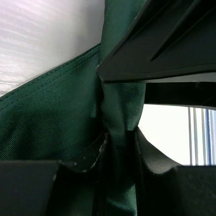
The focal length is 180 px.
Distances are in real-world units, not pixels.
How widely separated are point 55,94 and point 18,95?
0.074ft

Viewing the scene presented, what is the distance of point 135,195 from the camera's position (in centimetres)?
13.1

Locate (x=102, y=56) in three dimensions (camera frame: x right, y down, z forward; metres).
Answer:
(-0.004, -0.040, 0.140)

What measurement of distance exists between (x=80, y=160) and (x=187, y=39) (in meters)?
0.077

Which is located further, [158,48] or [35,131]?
[35,131]

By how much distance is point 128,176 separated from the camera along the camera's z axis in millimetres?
128

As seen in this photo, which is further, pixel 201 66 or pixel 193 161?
pixel 193 161

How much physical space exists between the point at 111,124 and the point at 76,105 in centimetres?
3.0

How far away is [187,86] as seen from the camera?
13.6 cm

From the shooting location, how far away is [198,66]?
7.2cm

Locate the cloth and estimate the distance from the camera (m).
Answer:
(57, 122), 0.124 m

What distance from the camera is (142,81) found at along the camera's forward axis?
95mm

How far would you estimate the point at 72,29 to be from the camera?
0.141 meters

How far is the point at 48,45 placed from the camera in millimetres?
128

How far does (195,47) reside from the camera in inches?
3.03

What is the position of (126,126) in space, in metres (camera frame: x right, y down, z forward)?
(0.014, 0.013, 0.126)

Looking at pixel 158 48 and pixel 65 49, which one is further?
pixel 65 49

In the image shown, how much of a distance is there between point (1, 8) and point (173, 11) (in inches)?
4.01
